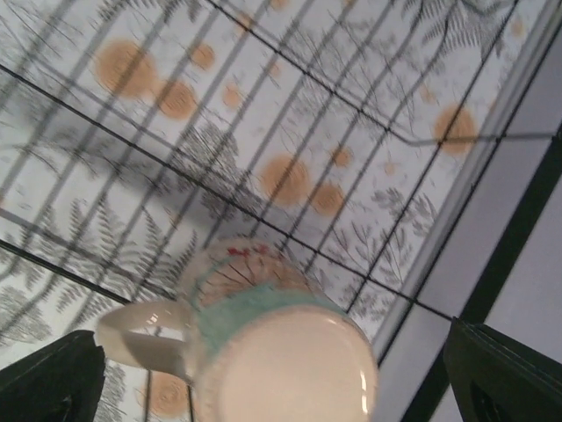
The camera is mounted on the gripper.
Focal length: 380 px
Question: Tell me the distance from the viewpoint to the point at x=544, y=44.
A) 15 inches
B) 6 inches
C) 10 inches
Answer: A)

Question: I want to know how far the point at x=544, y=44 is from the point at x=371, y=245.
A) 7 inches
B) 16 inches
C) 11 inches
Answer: C)

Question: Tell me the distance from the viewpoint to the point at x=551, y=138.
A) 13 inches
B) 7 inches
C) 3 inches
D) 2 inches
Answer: A)

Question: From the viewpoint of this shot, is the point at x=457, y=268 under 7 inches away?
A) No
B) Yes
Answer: A)

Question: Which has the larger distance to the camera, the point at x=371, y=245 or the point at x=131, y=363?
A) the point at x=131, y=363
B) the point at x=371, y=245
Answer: B)

